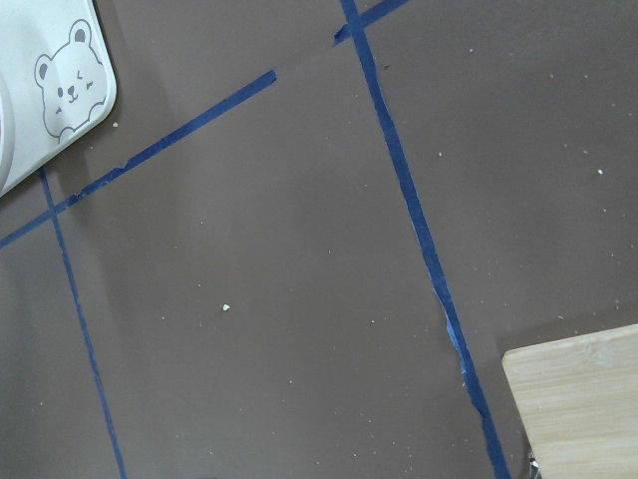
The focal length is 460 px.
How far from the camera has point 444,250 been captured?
12.14 inches

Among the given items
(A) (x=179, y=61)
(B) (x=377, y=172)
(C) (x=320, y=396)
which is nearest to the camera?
(B) (x=377, y=172)

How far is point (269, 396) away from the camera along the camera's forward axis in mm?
389

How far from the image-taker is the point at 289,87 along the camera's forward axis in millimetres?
355

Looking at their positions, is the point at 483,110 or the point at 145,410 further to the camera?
the point at 145,410

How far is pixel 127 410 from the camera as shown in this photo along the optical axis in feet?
1.57

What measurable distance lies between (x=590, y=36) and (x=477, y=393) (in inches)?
8.93

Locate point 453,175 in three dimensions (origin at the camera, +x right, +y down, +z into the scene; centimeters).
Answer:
(8.7, -4.1, 30.2)

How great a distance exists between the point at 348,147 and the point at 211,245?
0.15 m

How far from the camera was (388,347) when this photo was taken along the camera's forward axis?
1.093 feet

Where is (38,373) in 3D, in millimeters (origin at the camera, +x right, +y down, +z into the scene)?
(-340, 164, 555)

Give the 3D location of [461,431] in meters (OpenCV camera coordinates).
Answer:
(0.095, 0.131, 0.312)

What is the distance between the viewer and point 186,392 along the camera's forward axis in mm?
435

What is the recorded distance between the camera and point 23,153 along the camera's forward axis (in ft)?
1.70

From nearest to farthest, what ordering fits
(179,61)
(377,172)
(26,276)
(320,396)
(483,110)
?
(483,110)
(377,172)
(320,396)
(179,61)
(26,276)

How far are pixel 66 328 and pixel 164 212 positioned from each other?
0.21m

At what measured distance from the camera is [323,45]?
13.32 inches

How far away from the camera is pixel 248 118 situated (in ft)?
1.23

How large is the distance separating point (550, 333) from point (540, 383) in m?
0.03

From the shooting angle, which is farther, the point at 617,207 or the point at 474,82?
the point at 474,82

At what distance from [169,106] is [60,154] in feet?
0.56

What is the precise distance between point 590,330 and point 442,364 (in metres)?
0.09
